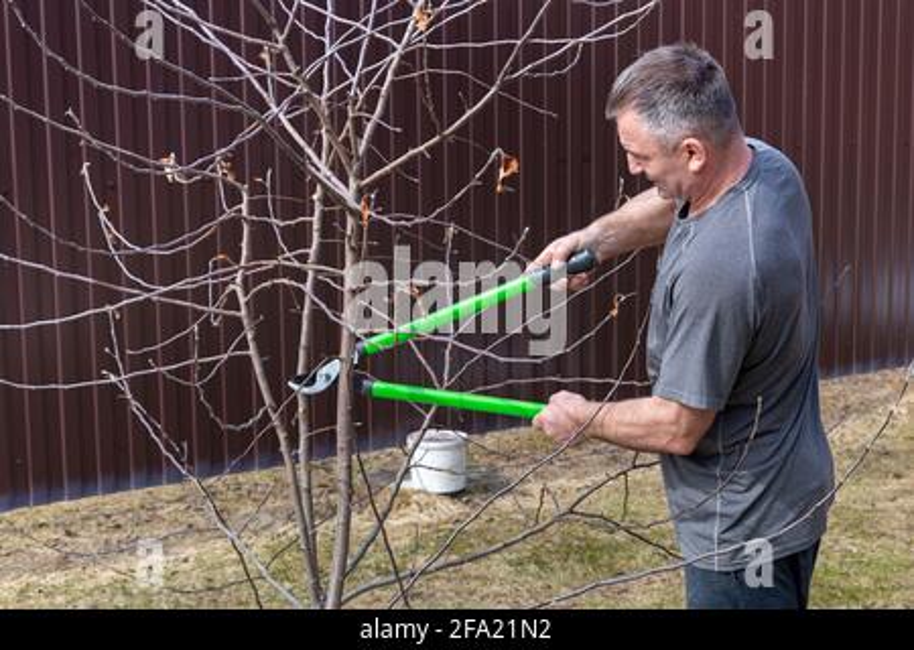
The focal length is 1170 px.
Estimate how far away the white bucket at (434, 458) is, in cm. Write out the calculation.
Opposite edges: (434, 428), (434, 494)
True size ≈ 29.1 cm
Size in pixels = 494 − 428 = 66 px
Depth = focal length × true size / size in pixels = 1170 × 29.1 / 66 = 515.9 cm
